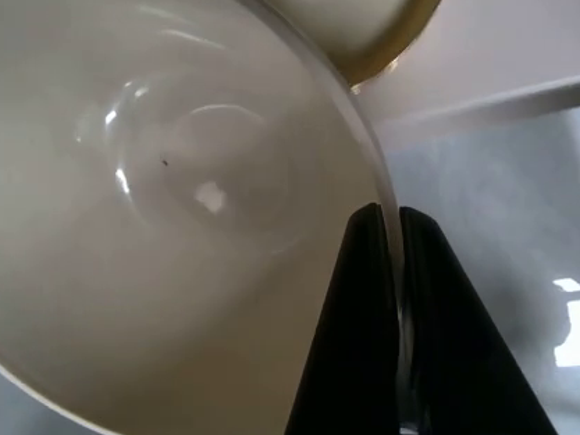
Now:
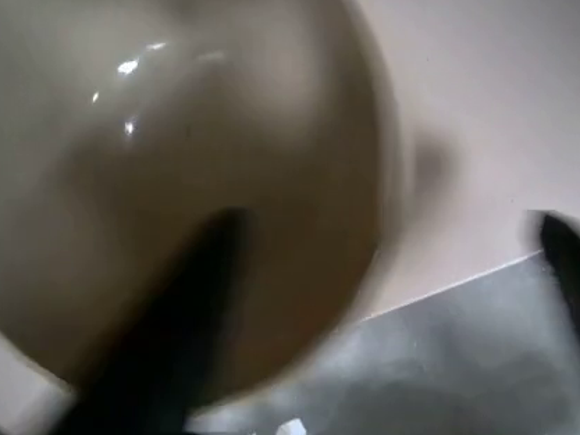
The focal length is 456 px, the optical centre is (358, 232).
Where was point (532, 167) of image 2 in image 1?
[555, 17]
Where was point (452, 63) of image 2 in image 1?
out of view
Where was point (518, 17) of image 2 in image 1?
out of view
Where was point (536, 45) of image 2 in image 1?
out of view
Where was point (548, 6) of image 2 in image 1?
out of view
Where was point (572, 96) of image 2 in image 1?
out of view
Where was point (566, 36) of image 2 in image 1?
out of view
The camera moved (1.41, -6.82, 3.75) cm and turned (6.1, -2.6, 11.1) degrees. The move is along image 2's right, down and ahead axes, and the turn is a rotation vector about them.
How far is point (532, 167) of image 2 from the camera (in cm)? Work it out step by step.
Same point in image 1: (555, 17)
Lens distortion: small
With the camera's turn undone = (555, 17) rotated by (-6.1, 2.6, -11.1) degrees = (530, 36)
Shift in y = 36 - 167 = -131 px
Pixels from centre = 36 - 232 = -196 px
Depth = (focal length * move down - pixels from centre * move ahead) / shift = (456 * (-6.82) - (-196) * 3.75) / (-131) = (-3109.92 - (-735)) / (-131) = -2374.92 / (-131) = 18.1 cm
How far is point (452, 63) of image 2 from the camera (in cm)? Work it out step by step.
Same point in image 1: out of view, so can't triangulate
Estimated depth ≈ 17.3 cm
